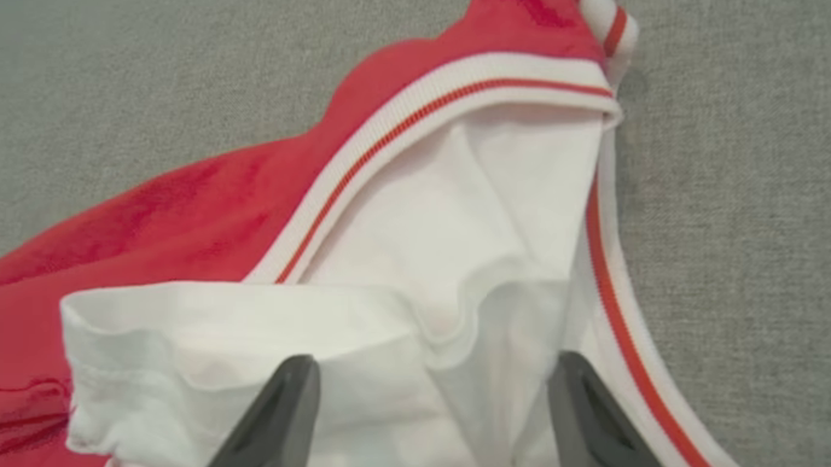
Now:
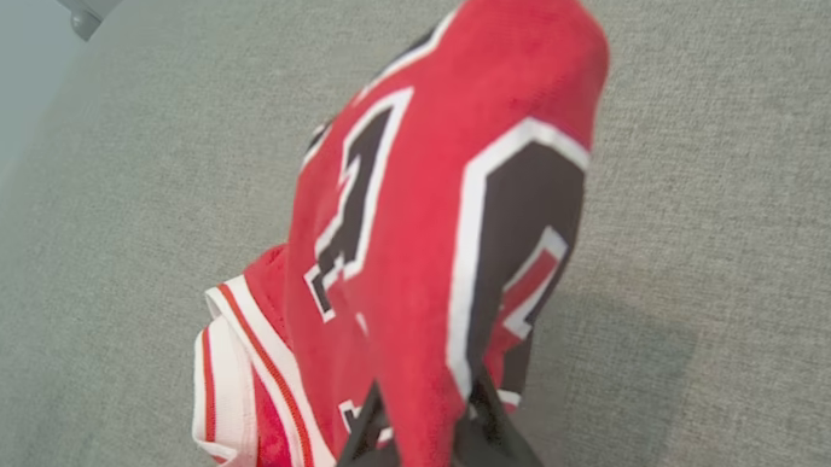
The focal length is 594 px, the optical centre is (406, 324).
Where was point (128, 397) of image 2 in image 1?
out of view
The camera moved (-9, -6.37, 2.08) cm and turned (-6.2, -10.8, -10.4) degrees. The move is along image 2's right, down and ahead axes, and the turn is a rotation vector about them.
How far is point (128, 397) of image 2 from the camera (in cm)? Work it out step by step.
Match in image 1: out of view, so can't triangulate
Depth ≈ 30.9 cm
